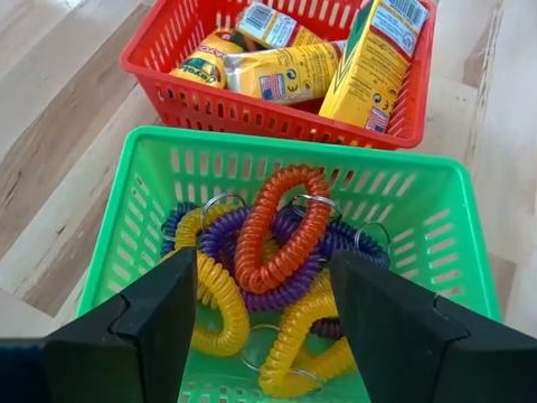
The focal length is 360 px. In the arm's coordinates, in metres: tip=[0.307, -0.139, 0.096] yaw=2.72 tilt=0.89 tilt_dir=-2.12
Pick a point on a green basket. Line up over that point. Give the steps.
Green basket: pixel (440, 242)
Going straight down, the gripper lands at: (238, 307)
Gap right in the picture ~ 0.092 m
Gap up in the picture ~ 0.028 m
Picture right, in the arm's axes = (cos(yaw), sin(yaw)) = (cos(2.72), sin(2.72)) = (-0.912, 0.409)
Picture up, in the arm's axes = (-sin(yaw), cos(yaw)) = (-0.409, -0.912)
Move = gap right * picture right + gap up * picture up = 0.092 * (-0.912, 0.409) + 0.028 * (-0.409, -0.912) = (-0.095, 0.012) m
Target = tip + move = (0.307, -0.139) + (-0.095, 0.012) = (0.212, -0.127) m
Distance to move = sqrt((-0.095)**2 + 0.012**2) = 0.096 m
Lined up before moving (within 0.02 m)? 0.096 >= 0.02, so no
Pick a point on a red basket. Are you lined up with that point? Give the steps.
Red basket: pixel (171, 73)
Going straight down, the gripper lands at: (238, 307)
Gap right in the picture ~ -0.036 m
Gap up in the picture ~ 0.123 m
Picture right, in the arm's axes = (cos(yaw), sin(yaw)) = (cos(2.72), sin(2.72)) = (-0.912, 0.409)
Picture up, in the arm's axes = (-sin(yaw), cos(yaw)) = (-0.409, -0.912)
Move = gap right * picture right + gap up * picture up = -0.036 * (-0.912, 0.409) + 0.123 * (-0.409, -0.912) = (-0.017, -0.127) m
Target = tip + move = (0.307, -0.139) + (-0.017, -0.127) = (0.290, -0.266) m
Distance to move = sqrt((-0.017)**2 + (-0.127)**2) = 0.128 m
Lined up (within 0.02 m)? 0.128 >= 0.02, so no
